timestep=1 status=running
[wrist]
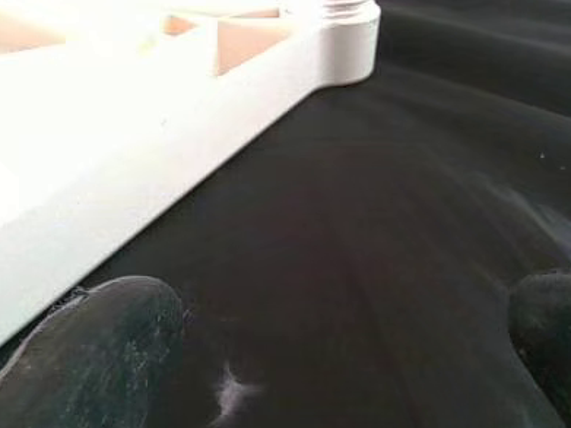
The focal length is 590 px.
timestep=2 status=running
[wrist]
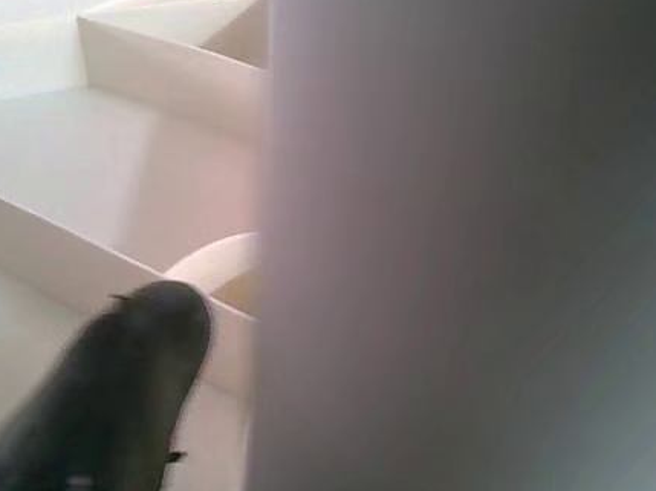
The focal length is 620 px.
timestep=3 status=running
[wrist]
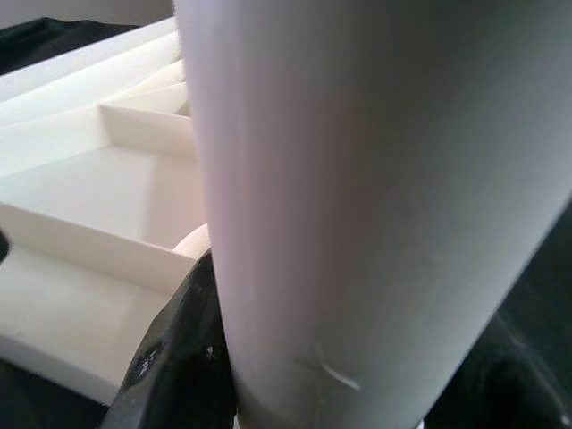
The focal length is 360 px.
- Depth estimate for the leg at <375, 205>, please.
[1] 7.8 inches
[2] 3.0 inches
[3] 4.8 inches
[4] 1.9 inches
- 4
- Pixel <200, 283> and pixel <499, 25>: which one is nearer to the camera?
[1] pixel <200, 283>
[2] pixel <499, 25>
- 2
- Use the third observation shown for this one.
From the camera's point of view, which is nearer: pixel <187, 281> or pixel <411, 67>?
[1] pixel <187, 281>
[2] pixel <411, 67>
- 2
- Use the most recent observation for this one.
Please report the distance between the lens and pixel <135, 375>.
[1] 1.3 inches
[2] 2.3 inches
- 2
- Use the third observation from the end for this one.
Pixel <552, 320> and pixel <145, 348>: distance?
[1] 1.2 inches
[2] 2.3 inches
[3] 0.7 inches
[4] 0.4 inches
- 2
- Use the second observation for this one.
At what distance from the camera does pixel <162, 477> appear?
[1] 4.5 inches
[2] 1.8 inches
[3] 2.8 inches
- 3
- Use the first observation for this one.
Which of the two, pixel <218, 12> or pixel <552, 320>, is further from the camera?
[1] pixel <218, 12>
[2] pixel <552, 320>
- 1
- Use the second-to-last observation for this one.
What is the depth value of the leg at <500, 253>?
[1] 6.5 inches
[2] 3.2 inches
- 2
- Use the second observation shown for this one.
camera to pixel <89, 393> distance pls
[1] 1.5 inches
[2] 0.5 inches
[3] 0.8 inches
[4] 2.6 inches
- 4
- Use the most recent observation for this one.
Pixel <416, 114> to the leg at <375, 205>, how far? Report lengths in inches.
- 0.5 inches.
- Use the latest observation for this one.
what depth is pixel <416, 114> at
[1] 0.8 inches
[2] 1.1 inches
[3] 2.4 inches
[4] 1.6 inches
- 4
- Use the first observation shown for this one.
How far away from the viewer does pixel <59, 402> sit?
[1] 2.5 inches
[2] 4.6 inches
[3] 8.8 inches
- 1
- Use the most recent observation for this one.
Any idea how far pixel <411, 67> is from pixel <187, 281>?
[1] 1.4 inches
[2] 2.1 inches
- 2
